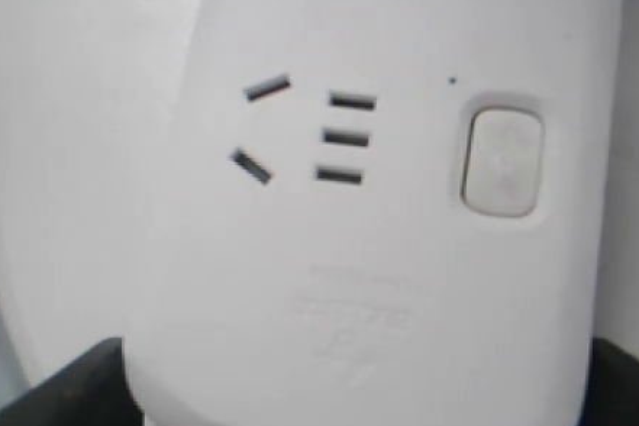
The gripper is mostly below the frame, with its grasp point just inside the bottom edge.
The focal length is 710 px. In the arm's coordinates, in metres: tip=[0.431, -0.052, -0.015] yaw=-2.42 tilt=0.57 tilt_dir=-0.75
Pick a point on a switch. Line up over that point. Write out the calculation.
Switch: at (502, 160)
Where the gripper would land: (360, 420)
Error right in the image ~ 0.021 m
Error up in the image ~ 0.036 m
Image right, in the arm's axes = (cos(yaw), sin(yaw)) = (cos(-2.42), sin(-2.42)) = (-0.751, -0.661)
Image up, in the arm's axes = (-sin(yaw), cos(yaw)) = (0.661, -0.751)
Move = error right * image right + error up * image up = 0.021 * (-0.751, -0.661) + 0.036 * (0.661, -0.751) = (0.008, -0.041) m
Target = tip + move = (0.431, -0.052) + (0.008, -0.041) = (0.439, -0.093) m
Distance to move = sqrt(0.008**2 + (-0.041)**2) = 0.042 m
Lined up to begin with (within 0.02 m)? 0.042 >= 0.02, so no
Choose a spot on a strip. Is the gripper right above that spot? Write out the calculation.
Strip: at (370, 291)
Where the gripper would land: (360, 420)
Error right in the image ~ 0.002 m
Error up in the image ~ 0.018 m
Image right, in the arm's axes = (cos(yaw), sin(yaw)) = (cos(-2.42), sin(-2.42)) = (-0.751, -0.661)
Image up, in the arm's axes = (-sin(yaw), cos(yaw)) = (0.661, -0.751)
Move = error right * image right + error up * image up = 0.002 * (-0.751, -0.661) + 0.018 * (0.661, -0.751) = (0.010, -0.015) m
Target = tip + move = (0.431, -0.052) + (0.010, -0.015) = (0.441, -0.067) m
Distance to move = sqrt(0.010**2 + (-0.015)**2) = 0.018 m
Lined up (within 0.02 m)? 0.018 < 0.02, so yes
